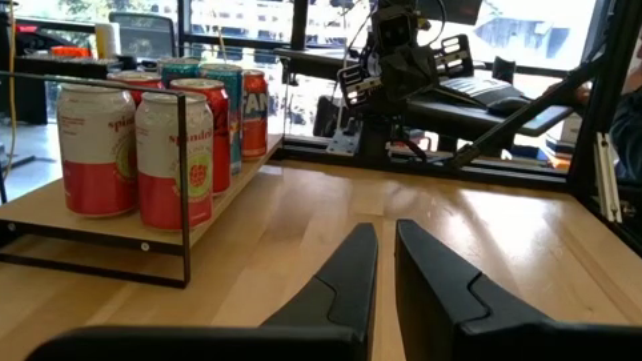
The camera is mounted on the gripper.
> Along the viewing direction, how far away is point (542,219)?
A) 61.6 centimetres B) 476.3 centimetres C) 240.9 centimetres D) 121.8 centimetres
A
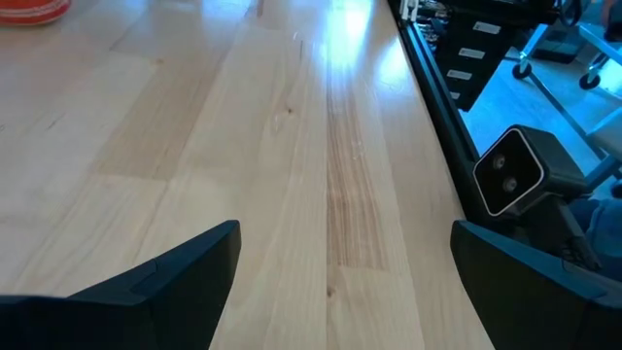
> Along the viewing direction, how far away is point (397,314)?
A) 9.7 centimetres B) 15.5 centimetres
B
